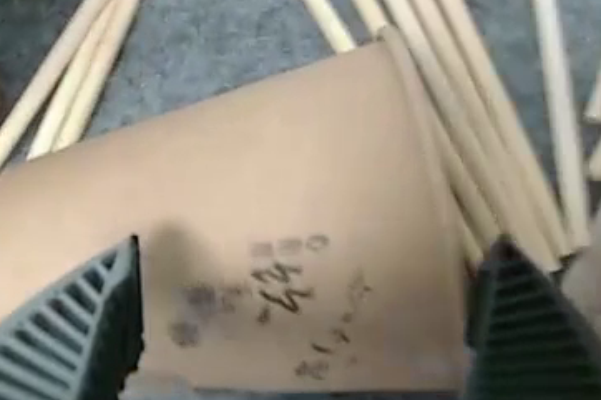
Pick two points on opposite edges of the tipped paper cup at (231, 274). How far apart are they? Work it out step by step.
Actual size: about 5.5 cm
Endpoints: (172, 111), (274, 390)
Apparent size = sqrt((274 - 172)^2 + (390 - 111)^2) = 297 px
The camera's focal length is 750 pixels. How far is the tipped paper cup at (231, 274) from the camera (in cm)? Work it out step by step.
Distance = focal length * actual size / apparent size = 750 * 5.5 / 297 = 13.9 cm
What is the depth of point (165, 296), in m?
0.134
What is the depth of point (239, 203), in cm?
12.8
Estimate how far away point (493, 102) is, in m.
0.191
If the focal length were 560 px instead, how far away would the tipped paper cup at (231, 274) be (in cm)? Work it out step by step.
Distance = focal length * actual size / apparent size = 560 * 5.5 / 297 = 10.4 cm
